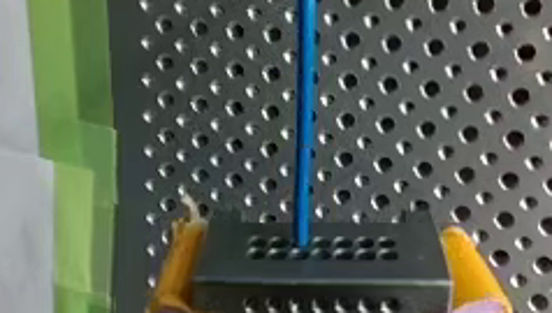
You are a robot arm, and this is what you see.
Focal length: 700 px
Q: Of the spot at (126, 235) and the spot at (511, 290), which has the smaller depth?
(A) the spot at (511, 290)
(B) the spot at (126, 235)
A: (A)
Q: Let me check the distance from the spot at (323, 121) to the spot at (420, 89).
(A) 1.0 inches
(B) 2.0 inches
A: (B)
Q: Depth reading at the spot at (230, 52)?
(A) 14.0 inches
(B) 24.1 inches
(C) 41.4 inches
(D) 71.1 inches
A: (A)
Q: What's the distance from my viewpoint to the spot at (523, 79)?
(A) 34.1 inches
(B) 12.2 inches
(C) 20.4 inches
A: (B)
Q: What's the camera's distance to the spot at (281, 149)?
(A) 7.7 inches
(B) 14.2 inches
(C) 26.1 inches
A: (B)
